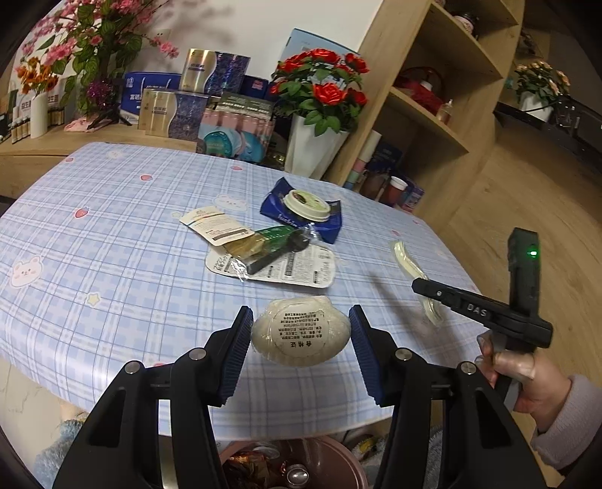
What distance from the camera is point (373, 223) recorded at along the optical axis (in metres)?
0.581

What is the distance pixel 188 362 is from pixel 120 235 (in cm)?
28.8

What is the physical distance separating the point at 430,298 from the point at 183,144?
0.765 meters

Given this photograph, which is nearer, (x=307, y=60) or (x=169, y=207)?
(x=169, y=207)

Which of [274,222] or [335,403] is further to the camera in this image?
[274,222]

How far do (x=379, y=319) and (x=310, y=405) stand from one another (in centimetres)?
17.5

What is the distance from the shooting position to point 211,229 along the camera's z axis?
0.308 metres

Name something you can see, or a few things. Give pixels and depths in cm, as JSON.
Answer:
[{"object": "round white packet", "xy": [300, 336], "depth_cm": 11.1}, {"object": "blue box", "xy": [301, 216], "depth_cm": 40.4}, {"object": "checked tablecloth", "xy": [113, 241], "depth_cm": 24.0}]

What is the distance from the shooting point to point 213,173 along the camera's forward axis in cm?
47.6

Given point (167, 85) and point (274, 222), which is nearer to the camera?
point (274, 222)

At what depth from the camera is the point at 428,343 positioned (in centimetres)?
31.4

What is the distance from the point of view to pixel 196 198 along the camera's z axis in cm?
38.3

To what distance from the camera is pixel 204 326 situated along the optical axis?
0.218 meters

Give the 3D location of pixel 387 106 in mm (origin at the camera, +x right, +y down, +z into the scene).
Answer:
(388, -628, 821)

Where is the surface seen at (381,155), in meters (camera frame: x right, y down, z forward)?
(0.361, -0.416, 0.911)

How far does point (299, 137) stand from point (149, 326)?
598 millimetres

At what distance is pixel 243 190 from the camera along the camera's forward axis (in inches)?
18.19

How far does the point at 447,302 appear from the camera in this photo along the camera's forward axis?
200 mm
